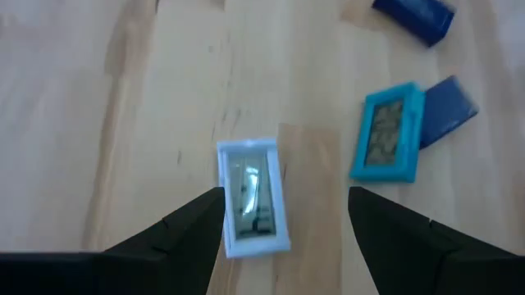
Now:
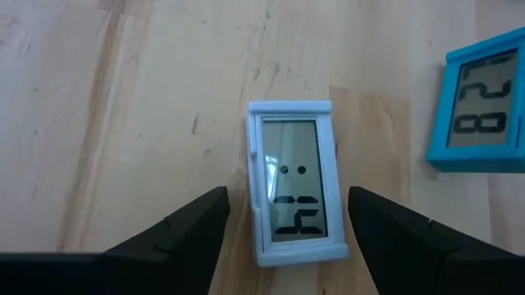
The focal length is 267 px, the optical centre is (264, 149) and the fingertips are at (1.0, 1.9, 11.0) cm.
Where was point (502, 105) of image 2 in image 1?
[395, 136]
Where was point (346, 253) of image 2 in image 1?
[289, 248]
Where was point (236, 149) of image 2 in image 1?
[210, 174]
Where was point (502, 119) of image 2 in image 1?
[395, 146]
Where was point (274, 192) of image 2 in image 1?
[239, 205]
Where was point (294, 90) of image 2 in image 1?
[252, 127]
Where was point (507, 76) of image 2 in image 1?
[397, 116]
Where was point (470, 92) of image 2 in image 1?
[378, 126]
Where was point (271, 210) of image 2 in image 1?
[235, 217]
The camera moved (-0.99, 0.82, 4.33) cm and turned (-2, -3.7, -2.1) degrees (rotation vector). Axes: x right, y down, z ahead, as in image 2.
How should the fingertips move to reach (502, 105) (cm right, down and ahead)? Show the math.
Match in image 1: (395, 136)
Lens distortion: small
Corrected for the turn = (395, 136) rotated by (2, 3.7, 2.1) degrees = (418, 131)
Parallax in x = 418 − 502 = -84 px
Pixels from centre = 418 − 264 = 154 px
Depth = (focal length × move right − pixels from centre × move ahead) ÷ parallax = (267 × (-0.99) − 154 × 4.33) ÷ (-84) = (-264.33 − 666.82) ÷ (-84) = -931.15 ÷ (-84) = 11.1 cm
Right of the camera = (x − centre x) × depth ÷ focal length = (502 − 264) × 11.1 ÷ 267 = 9.9 cm
Down from the camera = (y − centre y) × depth ÷ focal length = (105 − 149) × 11.1 ÷ 267 = -1.8 cm
From the fingertips = (right, down, depth) − fingertips = (9.9, -1.8, 11.1) − (1.0, 1.9, 11.0) = (8.9, -3.7, 0.1) cm
Between the fingers? no
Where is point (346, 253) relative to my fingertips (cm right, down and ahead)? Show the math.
Match in image 1: (289, 248)
Lens distortion: small
Corrected for the turn = (289, 248) rotated by (2, 3.7, 2.1) degrees = (303, 239)
Parallax in x = 303 − 346 = -43 px
Pixels from centre = 303 − 264 = 39 px
Depth = (focal length × move right − pixels from centre × move ahead) ÷ parallax = (267 × (-0.99) − 39 × 4.33) ÷ (-43) = (-264.33 − 168.87) ÷ (-43) = -433.2 ÷ (-43) = 10.1 cm
Right of the camera = (x − centre x) × depth ÷ focal length = (346 − 264) × 10.1 ÷ 267 = 3.1 cm
Down from the camera = (y − centre y) × depth ÷ focal length = (253 − 149) × 10.1 ÷ 267 = 3.9 cm
From the fingertips = (right, down, depth) − fingertips = (3.1, 3.9, 10.1) − (1.0, 1.9, 11.0) = (2.1, 2.0, -0.9) cm
Between the fingers? maybe
